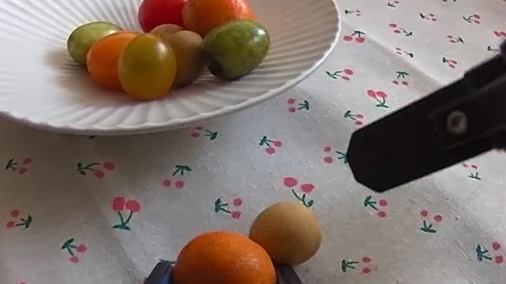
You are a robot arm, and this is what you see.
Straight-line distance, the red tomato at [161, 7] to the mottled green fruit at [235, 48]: 72 millimetres.
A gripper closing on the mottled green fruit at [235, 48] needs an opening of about 33 millimetres.
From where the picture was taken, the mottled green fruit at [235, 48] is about 209 millimetres away.
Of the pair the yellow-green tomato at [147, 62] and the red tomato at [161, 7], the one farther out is the red tomato.
